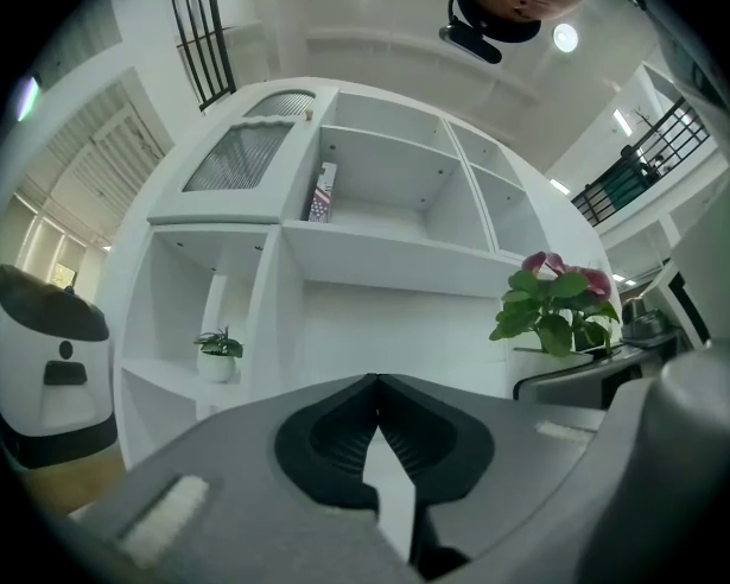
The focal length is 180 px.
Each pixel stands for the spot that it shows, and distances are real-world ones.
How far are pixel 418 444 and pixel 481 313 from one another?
0.619 m

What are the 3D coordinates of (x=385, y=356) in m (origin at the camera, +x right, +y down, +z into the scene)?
(0.057, 0.186, 0.495)

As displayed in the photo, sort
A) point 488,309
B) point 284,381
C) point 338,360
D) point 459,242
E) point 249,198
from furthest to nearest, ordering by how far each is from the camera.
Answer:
1. point 488,309
2. point 338,360
3. point 459,242
4. point 284,381
5. point 249,198

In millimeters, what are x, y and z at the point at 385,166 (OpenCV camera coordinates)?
(56, -365, 455)

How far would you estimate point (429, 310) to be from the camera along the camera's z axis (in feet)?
1.775

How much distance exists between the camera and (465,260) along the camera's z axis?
320mm

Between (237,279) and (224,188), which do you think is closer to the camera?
(224,188)

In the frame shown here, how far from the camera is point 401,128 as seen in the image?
549 mm

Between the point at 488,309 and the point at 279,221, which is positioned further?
the point at 488,309

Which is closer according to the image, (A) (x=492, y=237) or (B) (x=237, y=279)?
(A) (x=492, y=237)

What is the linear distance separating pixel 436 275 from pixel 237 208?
419 mm

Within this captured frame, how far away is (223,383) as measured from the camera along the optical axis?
22.8 cm

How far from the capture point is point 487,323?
1.797 ft

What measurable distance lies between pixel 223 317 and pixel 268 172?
1.463 ft

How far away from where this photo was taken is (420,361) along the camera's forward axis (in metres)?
0.498

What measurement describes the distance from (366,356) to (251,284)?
0.416 m

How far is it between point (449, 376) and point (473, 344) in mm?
135

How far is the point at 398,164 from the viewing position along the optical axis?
1.450 ft

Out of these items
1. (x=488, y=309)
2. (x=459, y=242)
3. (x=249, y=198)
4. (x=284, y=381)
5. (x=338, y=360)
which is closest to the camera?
(x=249, y=198)

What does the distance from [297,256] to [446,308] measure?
0.467 metres

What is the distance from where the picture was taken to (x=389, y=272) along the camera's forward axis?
40.6cm

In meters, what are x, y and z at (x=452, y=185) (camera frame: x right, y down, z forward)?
(0.253, -0.311, 0.442)

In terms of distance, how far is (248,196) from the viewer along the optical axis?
0.793 ft
